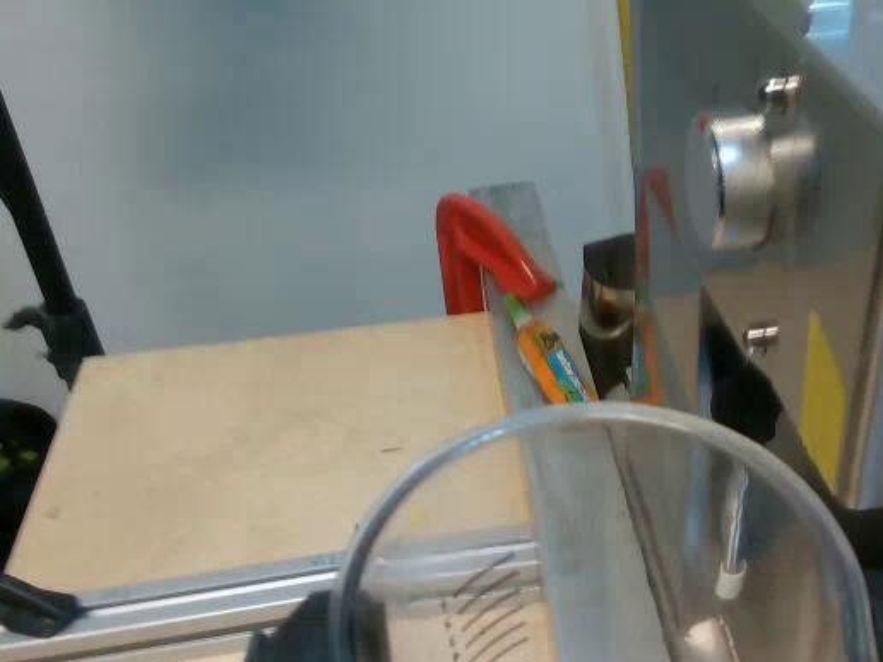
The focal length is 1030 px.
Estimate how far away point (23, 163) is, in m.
0.807
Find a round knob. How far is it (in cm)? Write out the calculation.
Pixel: (731, 178)
Endpoints: (730, 117), (730, 248)
Size in pixels = 248 - 117 = 131 px
Real size: about 3.5 cm
Distance from the camera = focal length * real size / size in pixels = 1030 * 3.5 / 131 = 27.5 cm
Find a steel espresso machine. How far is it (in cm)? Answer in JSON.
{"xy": [865, 170], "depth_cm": 21.5}
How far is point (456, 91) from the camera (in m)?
1.118
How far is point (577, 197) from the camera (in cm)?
120.5
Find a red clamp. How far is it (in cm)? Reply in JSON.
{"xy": [476, 242], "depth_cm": 67.1}
